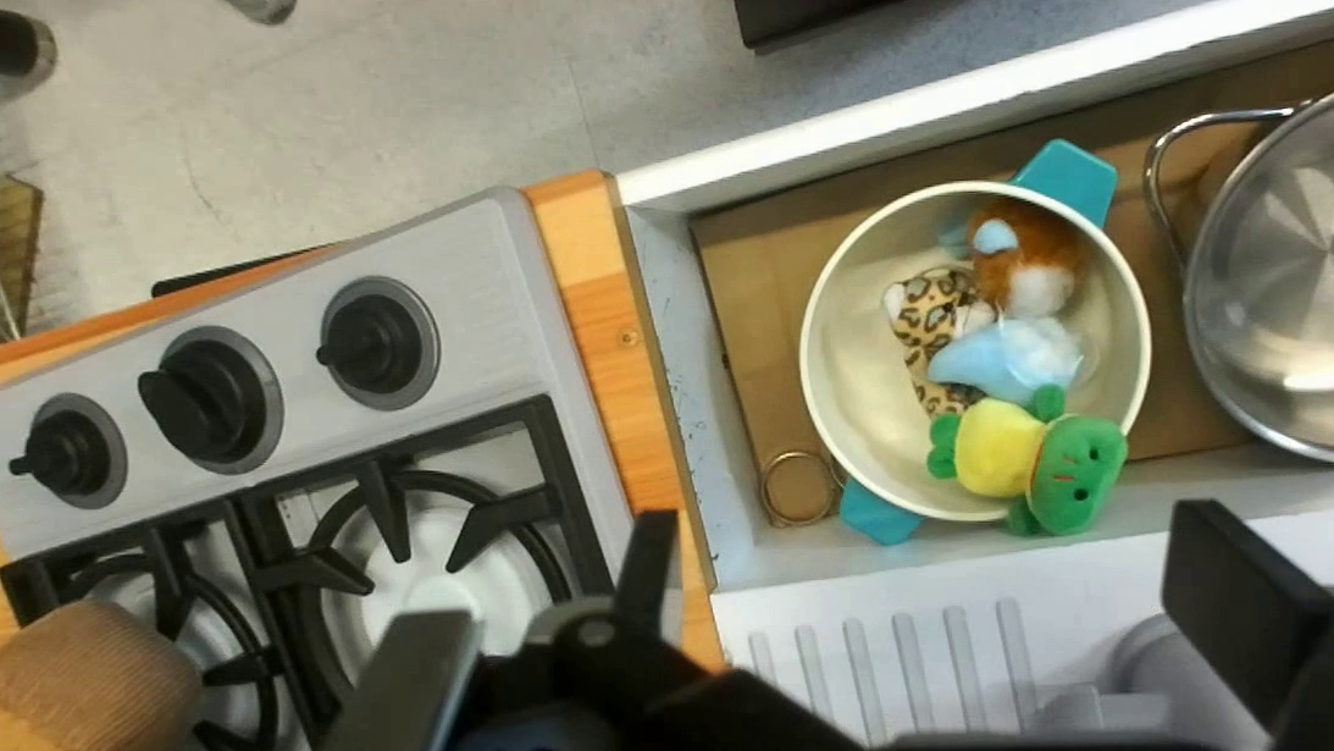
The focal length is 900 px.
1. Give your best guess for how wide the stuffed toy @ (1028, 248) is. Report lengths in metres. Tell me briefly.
Around 0.042 metres across.
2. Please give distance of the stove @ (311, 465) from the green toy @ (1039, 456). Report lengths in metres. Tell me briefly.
Just about 0.283 metres.
